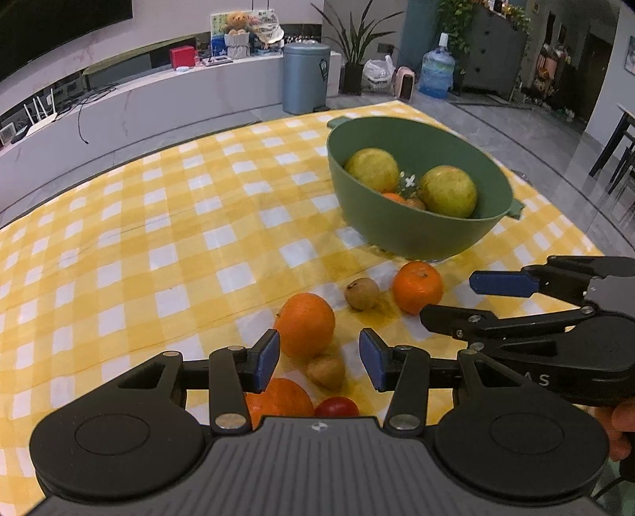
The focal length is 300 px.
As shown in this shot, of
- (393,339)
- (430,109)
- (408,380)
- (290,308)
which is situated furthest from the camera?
(430,109)

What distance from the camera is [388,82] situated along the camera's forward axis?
1.777 metres

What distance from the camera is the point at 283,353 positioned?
21.1 centimetres

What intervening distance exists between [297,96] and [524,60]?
291.2cm

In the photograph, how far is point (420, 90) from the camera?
6.639ft

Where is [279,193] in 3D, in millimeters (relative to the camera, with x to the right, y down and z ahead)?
(-44, -84, 333)

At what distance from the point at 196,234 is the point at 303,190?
132 millimetres

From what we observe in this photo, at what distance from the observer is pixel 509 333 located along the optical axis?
4.60 inches

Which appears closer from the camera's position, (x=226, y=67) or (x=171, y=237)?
(x=171, y=237)

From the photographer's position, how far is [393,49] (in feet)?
6.091

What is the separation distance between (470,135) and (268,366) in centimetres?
189.6

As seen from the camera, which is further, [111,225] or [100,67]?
[100,67]

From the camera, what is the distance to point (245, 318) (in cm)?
22.8

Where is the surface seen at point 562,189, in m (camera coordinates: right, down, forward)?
(1.463, -0.454, 1.274)

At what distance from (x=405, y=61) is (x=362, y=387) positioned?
103.81 inches

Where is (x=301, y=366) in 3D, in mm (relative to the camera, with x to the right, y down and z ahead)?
(-12, 73, 206)

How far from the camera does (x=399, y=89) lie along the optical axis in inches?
67.30

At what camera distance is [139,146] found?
48.21 inches

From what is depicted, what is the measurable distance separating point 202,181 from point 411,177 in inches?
10.61

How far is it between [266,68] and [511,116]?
2229mm

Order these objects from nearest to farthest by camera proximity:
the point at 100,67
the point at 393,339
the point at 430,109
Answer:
the point at 393,339
the point at 100,67
the point at 430,109

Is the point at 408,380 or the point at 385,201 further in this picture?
the point at 385,201

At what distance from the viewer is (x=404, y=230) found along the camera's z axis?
8.93 inches
